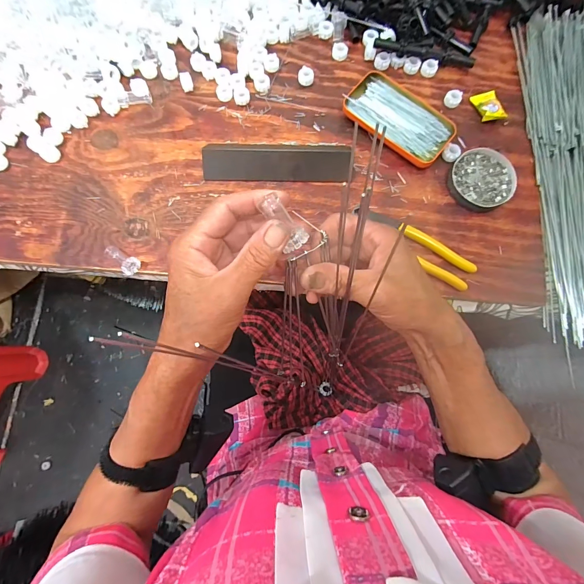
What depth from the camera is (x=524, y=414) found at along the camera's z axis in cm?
68.2

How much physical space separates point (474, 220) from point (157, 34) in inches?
19.94

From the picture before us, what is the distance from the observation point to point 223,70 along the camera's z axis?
1.489 ft

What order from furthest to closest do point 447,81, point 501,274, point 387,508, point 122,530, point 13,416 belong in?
point 13,416, point 447,81, point 501,274, point 122,530, point 387,508

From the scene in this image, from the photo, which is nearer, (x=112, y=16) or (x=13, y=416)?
(x=112, y=16)

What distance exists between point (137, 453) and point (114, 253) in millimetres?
247

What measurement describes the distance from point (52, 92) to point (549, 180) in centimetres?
68.8

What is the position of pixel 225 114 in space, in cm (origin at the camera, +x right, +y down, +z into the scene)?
(-9.2, -24.6, 44.9)

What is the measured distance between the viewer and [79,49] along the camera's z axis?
0.446 metres

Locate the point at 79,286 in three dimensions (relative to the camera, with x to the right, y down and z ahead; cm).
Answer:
(-75.9, -1.9, 114.5)

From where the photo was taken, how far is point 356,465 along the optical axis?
28.7cm

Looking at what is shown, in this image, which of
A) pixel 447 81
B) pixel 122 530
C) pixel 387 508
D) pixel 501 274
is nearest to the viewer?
pixel 387 508

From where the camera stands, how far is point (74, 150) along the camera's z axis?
1.434 ft

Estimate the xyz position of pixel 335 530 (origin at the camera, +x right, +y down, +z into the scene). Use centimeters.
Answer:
(2.8, 15.1, 20.1)

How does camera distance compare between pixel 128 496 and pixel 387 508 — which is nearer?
pixel 387 508

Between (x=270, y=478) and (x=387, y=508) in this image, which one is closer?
(x=387, y=508)

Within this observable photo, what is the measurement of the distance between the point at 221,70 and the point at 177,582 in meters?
0.553

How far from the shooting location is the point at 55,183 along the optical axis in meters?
0.431

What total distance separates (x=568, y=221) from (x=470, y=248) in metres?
0.140

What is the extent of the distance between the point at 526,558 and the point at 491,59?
593 mm

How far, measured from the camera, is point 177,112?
45.0 cm

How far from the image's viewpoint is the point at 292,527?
0.667 ft

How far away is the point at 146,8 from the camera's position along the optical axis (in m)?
0.444
